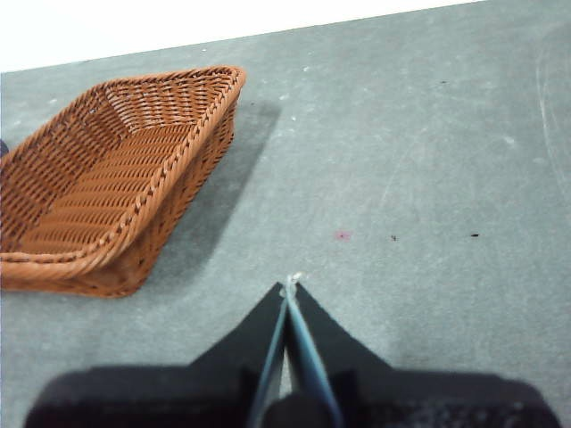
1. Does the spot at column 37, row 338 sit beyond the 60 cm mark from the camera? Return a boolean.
false
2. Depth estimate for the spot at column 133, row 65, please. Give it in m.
0.707 m
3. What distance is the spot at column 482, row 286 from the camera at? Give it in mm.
241 mm
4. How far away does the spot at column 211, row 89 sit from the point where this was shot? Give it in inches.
16.9 in
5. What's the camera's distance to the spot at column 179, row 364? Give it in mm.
237 mm
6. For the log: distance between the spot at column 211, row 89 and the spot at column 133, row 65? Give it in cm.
35.9 cm
